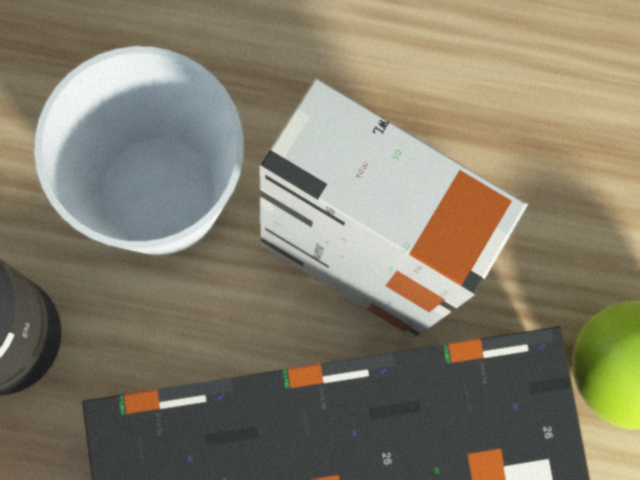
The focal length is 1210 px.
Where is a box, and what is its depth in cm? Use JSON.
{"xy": [379, 212], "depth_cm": 43.3}
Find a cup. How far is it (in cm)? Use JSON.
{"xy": [139, 149], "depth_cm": 60.9}
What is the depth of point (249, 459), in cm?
52.7
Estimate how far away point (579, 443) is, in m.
0.534
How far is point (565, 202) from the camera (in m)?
0.619
